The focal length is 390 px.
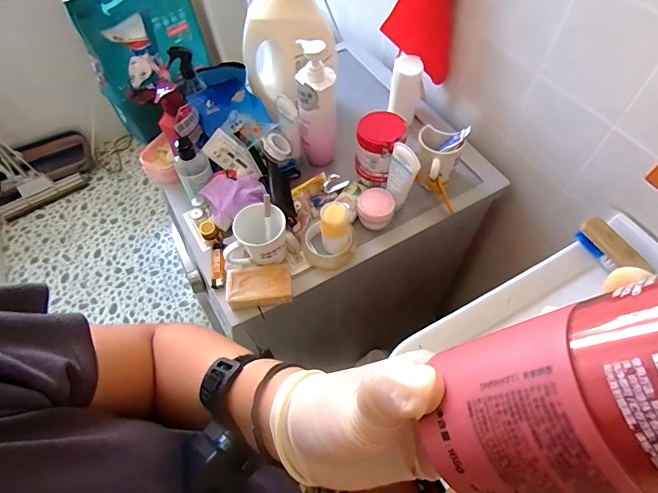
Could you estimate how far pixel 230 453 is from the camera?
24.5 cm

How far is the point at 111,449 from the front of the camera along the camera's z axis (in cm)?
21.3

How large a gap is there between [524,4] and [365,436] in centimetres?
73.4

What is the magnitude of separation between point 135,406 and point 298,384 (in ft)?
0.475

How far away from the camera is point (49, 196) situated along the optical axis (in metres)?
1.696

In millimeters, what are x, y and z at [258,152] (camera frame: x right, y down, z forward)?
(-130, -174, 718)

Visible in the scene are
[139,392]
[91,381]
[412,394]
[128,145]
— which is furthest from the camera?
[128,145]

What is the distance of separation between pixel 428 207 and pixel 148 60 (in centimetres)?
57.8

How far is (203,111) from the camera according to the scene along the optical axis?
2.359 feet

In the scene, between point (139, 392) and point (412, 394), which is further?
point (139, 392)

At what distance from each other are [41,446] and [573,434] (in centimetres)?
22.0

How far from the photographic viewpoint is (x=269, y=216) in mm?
631

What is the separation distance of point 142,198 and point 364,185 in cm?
135.0

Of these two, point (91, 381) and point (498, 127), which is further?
point (498, 127)

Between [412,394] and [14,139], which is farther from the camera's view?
[14,139]

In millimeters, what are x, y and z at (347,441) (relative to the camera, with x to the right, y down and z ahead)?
(8, 85, 170)

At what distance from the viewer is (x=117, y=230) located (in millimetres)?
1674

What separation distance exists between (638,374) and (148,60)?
82.5cm

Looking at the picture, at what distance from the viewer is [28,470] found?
0.173 meters

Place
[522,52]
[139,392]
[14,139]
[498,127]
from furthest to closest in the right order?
1. [14,139]
2. [498,127]
3. [522,52]
4. [139,392]

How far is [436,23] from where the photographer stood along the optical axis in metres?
0.755

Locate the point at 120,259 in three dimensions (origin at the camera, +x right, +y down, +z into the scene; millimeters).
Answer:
(-858, 53, 1607)

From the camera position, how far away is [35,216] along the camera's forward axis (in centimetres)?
170.7
